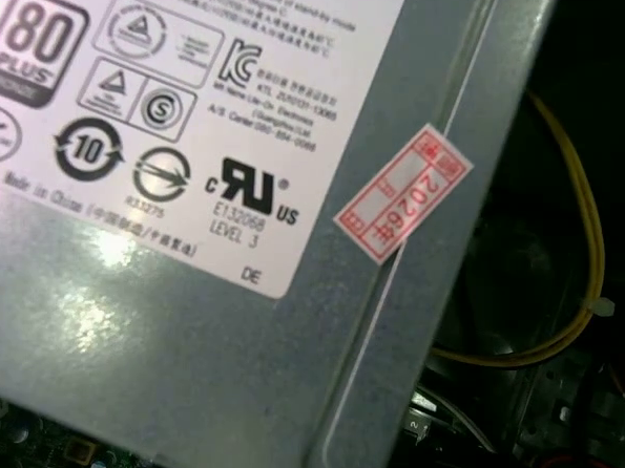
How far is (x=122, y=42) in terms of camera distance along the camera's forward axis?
0.045m

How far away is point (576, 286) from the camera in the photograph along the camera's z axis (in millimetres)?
196

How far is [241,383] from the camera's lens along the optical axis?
4.1cm

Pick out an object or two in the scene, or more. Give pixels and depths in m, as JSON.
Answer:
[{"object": "grey box", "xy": [130, 340], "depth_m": 0.041}]

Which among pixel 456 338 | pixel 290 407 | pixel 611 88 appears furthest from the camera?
pixel 456 338

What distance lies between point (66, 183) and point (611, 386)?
0.232 meters

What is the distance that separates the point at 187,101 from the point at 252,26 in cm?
1.1

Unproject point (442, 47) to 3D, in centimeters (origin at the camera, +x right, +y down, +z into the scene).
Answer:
(1.5, -2.1, 4.7)

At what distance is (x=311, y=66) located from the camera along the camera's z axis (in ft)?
0.150

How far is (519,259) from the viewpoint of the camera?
7.96 inches

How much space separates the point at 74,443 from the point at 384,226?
183mm

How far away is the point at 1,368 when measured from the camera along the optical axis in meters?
0.041

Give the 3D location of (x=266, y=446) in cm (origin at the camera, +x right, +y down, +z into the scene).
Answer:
(-0.5, 2.1, 4.1)

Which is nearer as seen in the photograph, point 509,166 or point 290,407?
point 290,407

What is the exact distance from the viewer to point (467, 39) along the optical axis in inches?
1.86

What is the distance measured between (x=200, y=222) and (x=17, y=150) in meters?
0.021

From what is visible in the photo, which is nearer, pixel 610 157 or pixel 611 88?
pixel 611 88

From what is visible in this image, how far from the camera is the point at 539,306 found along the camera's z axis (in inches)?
7.83
